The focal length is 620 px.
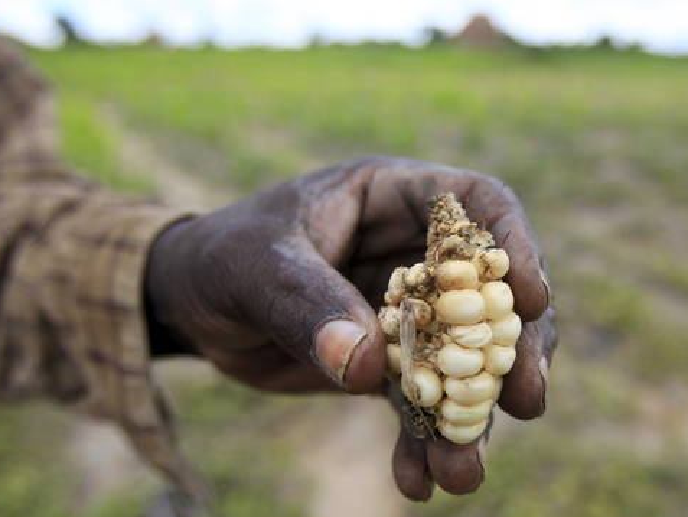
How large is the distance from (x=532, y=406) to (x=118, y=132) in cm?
1152

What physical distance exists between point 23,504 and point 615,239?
5.46 m

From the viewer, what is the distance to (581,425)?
346 centimetres

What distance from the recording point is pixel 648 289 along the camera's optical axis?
199 inches

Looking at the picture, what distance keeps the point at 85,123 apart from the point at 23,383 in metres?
8.87

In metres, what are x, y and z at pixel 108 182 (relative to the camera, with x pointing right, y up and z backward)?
(-2.71, 0.88, -7.49)

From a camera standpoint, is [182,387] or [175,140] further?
[175,140]

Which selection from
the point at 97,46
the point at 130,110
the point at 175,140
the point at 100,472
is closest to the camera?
the point at 100,472

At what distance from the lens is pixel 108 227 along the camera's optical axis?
1488 millimetres

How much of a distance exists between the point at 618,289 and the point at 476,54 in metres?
20.8

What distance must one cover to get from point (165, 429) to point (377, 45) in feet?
82.4

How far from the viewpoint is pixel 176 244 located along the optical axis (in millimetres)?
1352

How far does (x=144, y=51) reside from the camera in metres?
24.2

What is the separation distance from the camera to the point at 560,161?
849 cm

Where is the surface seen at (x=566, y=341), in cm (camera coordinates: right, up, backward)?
(162, -61, -435)

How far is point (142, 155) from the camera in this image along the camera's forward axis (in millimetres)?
9952

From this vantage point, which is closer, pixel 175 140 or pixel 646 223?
pixel 646 223

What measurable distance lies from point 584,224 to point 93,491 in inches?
208

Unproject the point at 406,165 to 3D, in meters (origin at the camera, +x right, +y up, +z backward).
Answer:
(0.13, 0.19, -1.26)

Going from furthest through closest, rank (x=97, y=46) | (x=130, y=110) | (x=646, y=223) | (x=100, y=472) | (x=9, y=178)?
(x=97, y=46) > (x=130, y=110) > (x=646, y=223) > (x=100, y=472) > (x=9, y=178)

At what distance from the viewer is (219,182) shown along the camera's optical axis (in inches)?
335

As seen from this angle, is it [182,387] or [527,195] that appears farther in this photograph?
[527,195]

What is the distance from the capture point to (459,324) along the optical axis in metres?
0.97
